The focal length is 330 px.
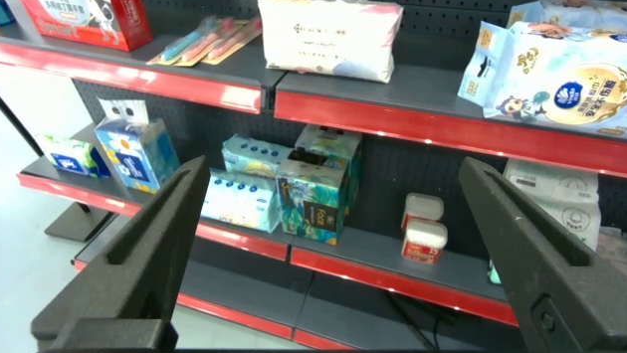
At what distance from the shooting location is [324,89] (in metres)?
0.48

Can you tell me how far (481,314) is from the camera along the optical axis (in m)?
0.67

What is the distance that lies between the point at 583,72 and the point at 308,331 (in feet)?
2.77

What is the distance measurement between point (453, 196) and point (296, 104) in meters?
0.50

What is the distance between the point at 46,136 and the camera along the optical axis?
33.27 inches

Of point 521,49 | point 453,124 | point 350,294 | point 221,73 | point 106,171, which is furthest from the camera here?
point 350,294

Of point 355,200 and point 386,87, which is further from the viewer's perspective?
point 355,200

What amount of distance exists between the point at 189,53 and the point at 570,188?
78.5cm

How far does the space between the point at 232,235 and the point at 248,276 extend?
334 millimetres

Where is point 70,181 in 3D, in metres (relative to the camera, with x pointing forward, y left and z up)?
(0.851, 0.643, -0.013)

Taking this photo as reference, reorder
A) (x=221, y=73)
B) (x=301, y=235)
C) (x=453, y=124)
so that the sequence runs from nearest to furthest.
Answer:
1. (x=453, y=124)
2. (x=221, y=73)
3. (x=301, y=235)

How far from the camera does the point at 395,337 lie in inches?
36.23

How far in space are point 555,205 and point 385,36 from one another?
53.0 centimetres

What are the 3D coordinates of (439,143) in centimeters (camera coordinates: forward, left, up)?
(44.4, -17.1, 4.4)

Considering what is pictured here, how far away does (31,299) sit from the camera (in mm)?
1040

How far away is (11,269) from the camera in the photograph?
3.650ft

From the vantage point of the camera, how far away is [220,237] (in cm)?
75.8

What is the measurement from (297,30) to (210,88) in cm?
16.0

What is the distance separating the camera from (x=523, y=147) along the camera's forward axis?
0.42m

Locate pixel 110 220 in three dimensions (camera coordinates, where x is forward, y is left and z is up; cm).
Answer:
(124.3, 78.1, -17.0)

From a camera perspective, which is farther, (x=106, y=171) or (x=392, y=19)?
(x=106, y=171)

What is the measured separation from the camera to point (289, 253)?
73.4 cm

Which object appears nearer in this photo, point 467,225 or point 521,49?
point 521,49
